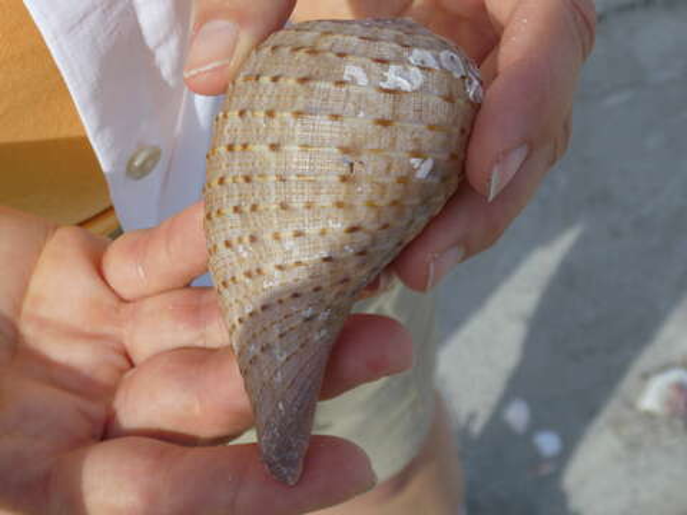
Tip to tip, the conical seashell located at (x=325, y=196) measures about 10 cm.
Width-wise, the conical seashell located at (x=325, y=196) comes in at 5 cm.
